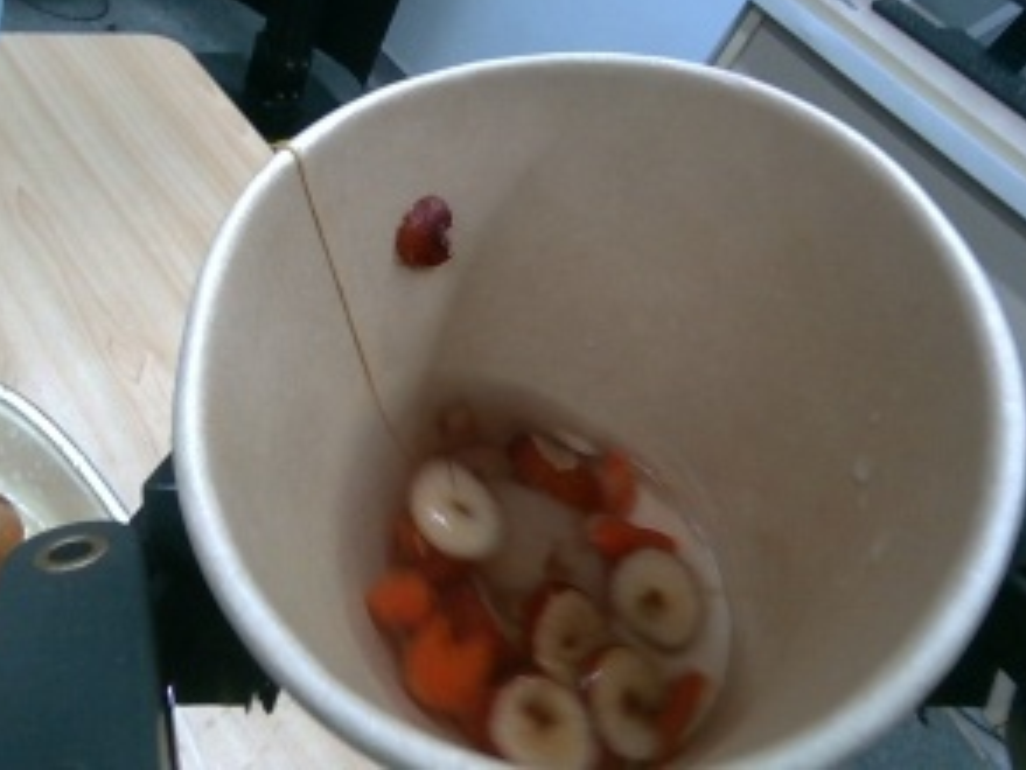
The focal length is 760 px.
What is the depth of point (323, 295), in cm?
9.6
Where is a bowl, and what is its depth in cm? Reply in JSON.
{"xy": [709, 295], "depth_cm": 11.7}
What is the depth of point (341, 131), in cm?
9.0
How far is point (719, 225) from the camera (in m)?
0.11
